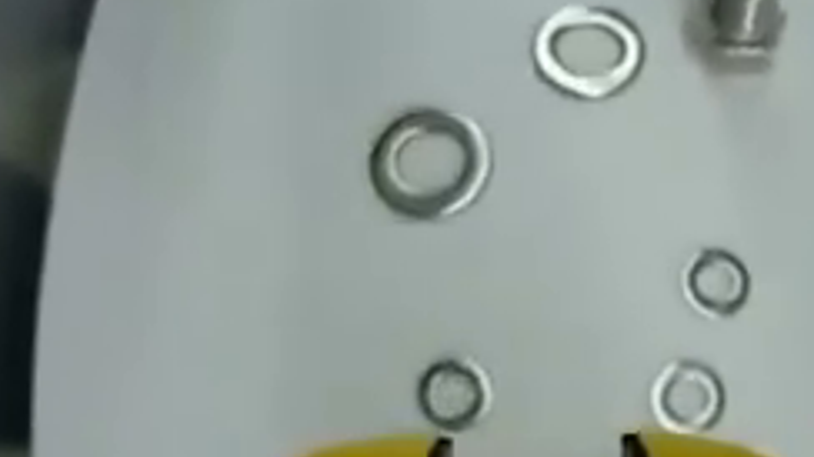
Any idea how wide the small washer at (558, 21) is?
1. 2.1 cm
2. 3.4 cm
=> 2. 3.4 cm
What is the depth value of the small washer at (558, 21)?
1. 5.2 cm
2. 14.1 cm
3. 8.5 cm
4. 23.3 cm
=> 4. 23.3 cm
